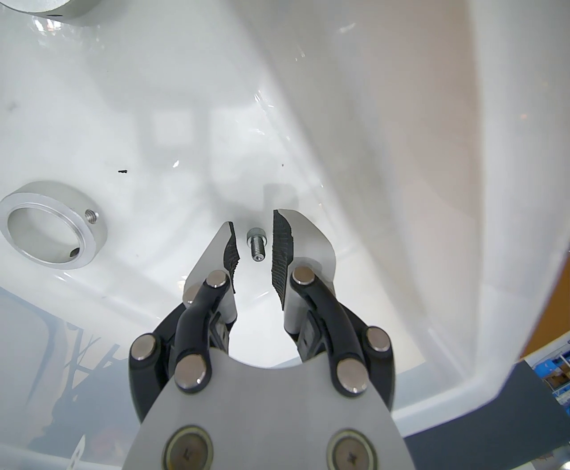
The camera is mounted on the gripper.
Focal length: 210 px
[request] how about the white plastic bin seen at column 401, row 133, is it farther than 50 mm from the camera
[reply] Yes
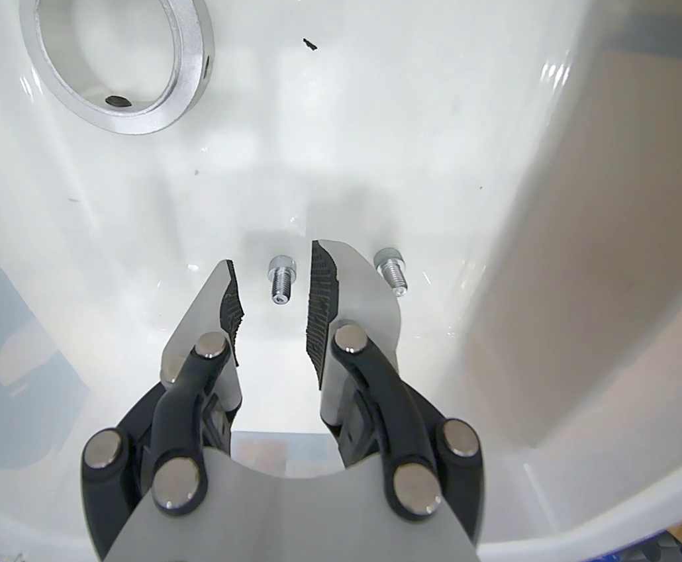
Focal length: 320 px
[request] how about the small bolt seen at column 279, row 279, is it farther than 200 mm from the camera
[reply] No
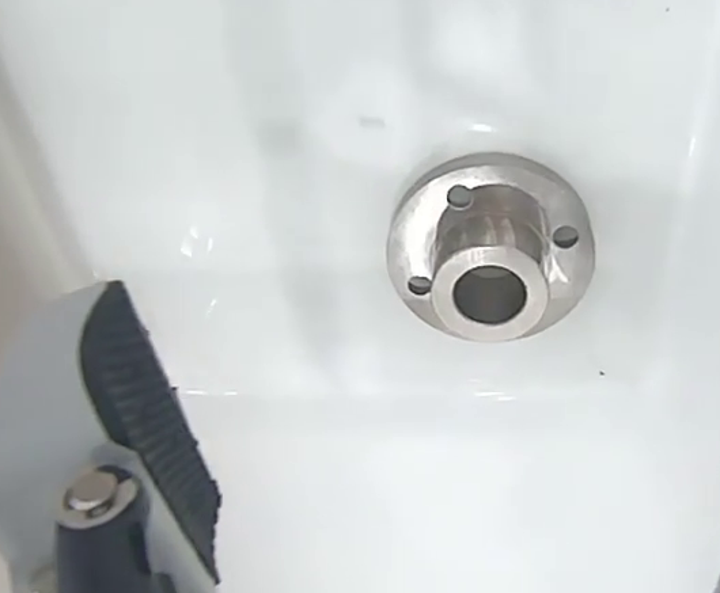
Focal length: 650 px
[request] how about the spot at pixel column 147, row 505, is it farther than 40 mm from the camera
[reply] Yes
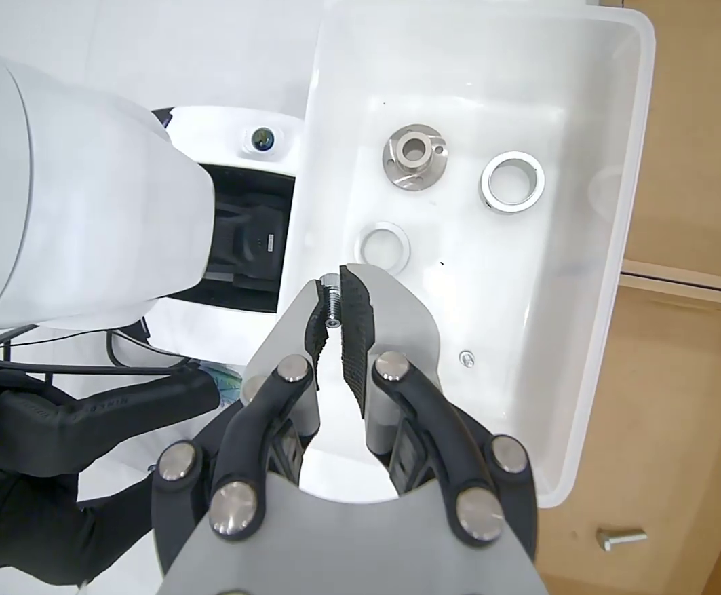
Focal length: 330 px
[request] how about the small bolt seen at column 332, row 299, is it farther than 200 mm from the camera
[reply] No
